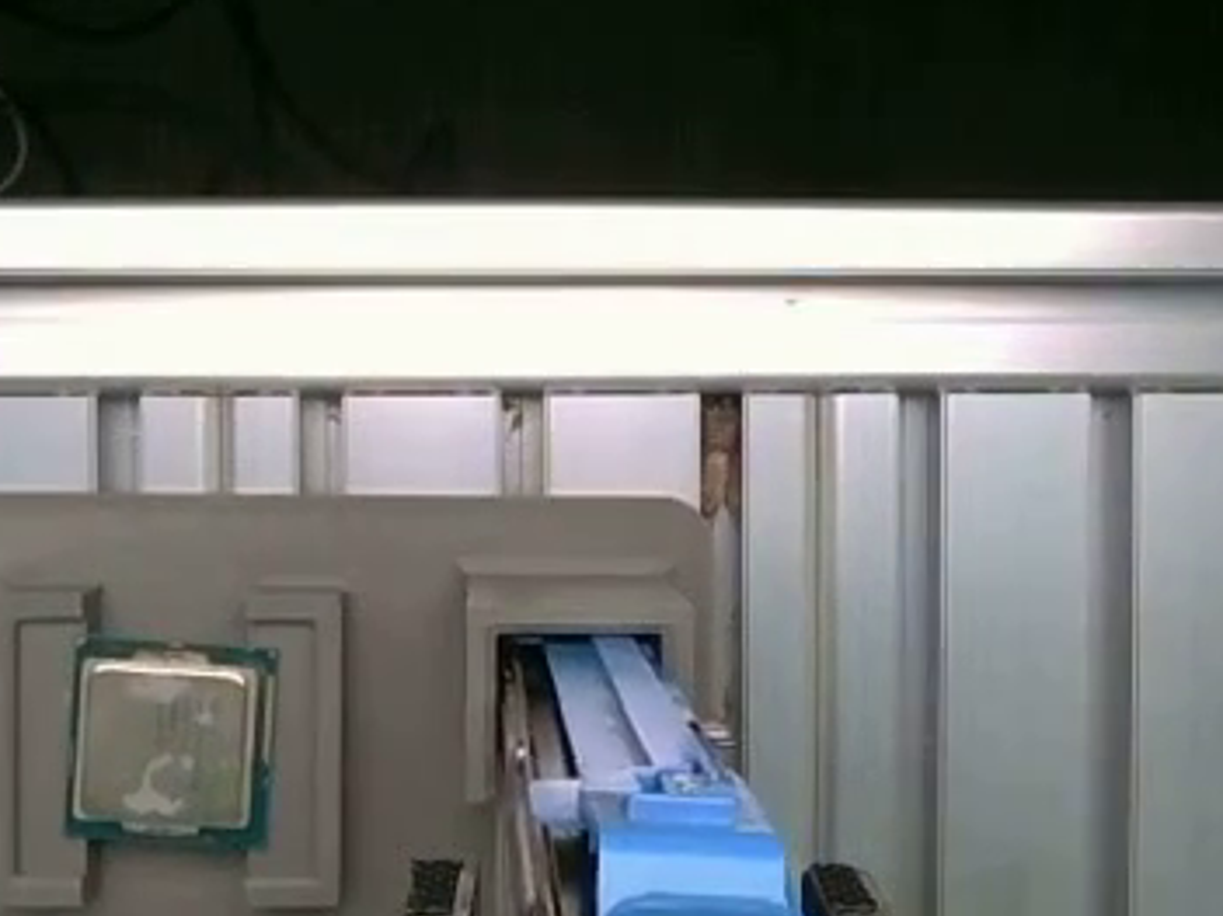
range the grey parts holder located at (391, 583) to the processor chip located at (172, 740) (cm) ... 5
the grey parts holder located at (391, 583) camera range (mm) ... 264
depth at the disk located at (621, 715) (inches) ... 7
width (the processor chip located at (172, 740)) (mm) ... 37
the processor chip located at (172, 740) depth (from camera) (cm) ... 25
